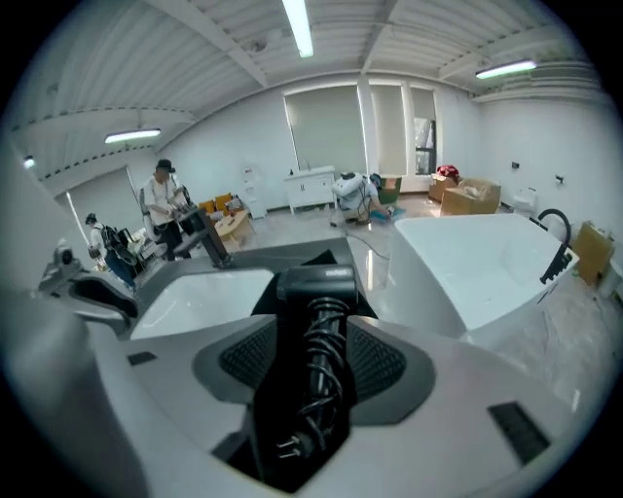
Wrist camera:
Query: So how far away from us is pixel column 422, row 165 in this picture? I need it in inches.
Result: Somewhere near 117.3 in.
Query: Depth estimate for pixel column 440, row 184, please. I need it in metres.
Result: Depth: 2.292 m.
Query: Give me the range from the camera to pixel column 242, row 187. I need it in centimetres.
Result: The camera is 327.0 cm from pixel column 242, row 187.
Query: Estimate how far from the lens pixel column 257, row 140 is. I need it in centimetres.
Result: That's 272.4 cm.
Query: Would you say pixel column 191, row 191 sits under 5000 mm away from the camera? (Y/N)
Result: Y.
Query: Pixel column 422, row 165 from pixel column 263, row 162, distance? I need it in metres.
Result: Just about 3.974 m.
